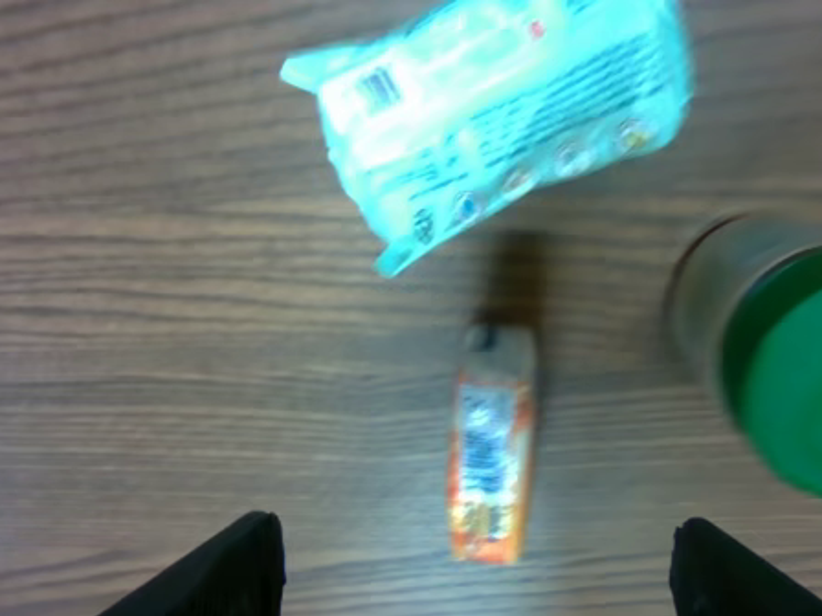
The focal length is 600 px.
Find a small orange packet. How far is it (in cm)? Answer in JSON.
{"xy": [494, 420], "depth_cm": 18.7}
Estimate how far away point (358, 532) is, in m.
0.276
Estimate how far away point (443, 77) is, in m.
0.187
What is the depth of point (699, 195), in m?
0.215
